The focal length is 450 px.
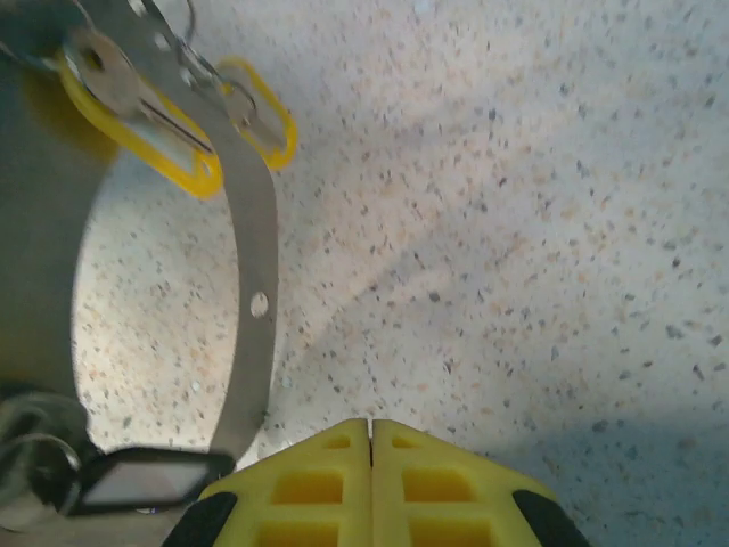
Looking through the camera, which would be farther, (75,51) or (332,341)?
(332,341)

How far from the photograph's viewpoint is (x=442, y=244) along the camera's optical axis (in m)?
0.160

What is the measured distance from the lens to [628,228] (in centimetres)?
14.0

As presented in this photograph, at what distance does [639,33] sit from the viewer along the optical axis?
15.9cm

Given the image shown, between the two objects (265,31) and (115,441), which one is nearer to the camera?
(115,441)

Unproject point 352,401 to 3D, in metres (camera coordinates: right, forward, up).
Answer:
(-0.005, 0.153, -0.042)

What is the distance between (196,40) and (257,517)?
27.0 cm

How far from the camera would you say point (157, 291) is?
0.202 metres

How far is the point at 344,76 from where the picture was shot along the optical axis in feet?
0.667

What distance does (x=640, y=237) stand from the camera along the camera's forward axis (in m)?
0.138

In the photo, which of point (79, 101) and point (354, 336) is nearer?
point (79, 101)

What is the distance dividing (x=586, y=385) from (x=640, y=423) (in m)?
0.016

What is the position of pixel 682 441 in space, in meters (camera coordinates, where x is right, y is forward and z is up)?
(0.085, 0.118, -0.044)

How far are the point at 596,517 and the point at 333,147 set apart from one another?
0.160 metres

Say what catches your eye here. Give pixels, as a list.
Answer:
- black tag (137, 481)

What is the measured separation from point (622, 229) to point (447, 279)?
5.7cm

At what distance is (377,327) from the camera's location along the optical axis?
159 millimetres

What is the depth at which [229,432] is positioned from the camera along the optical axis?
6.23 inches
